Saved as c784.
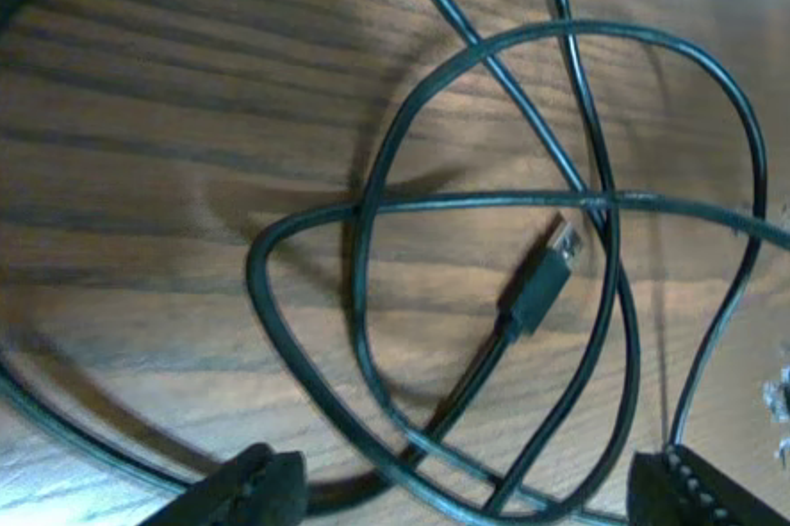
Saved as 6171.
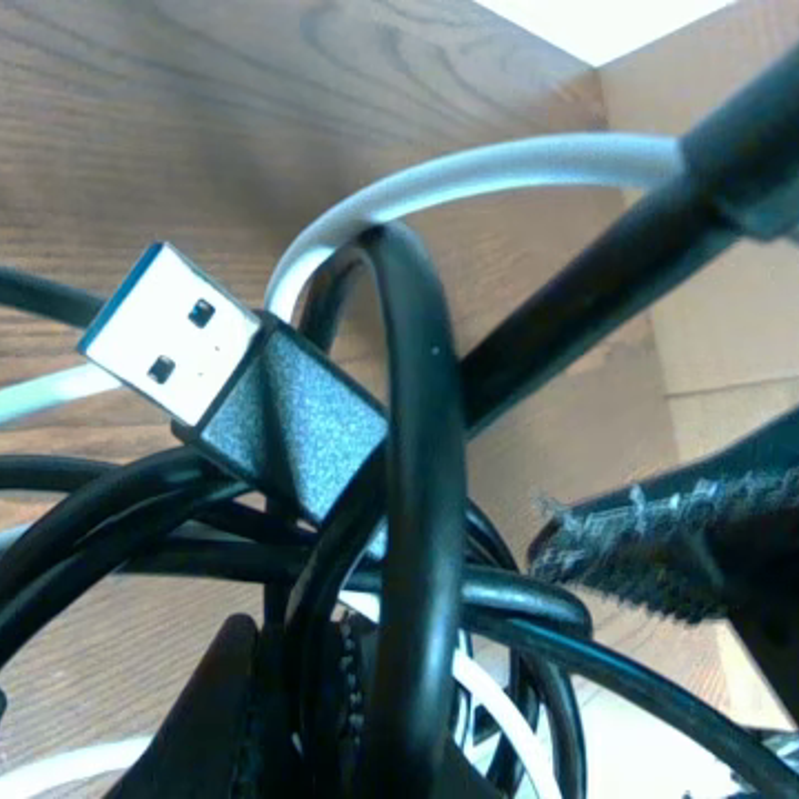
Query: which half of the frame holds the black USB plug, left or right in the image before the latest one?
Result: right
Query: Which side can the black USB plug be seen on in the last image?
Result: left
